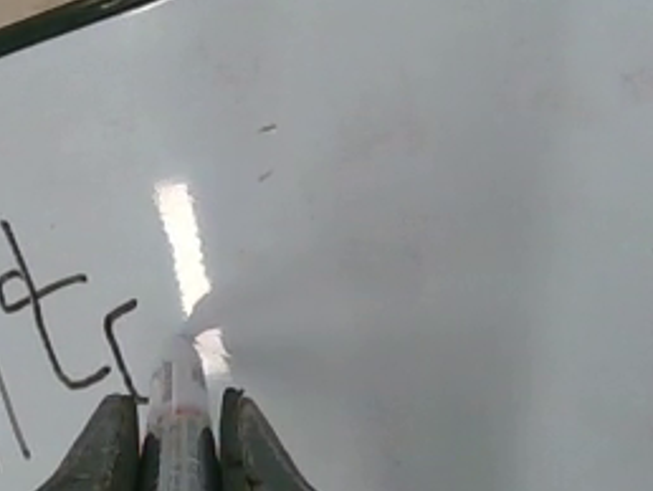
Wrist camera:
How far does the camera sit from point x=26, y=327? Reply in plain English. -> The distance from the camera to point x=26, y=327 comes out to 8.9 in.
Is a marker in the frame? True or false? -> true
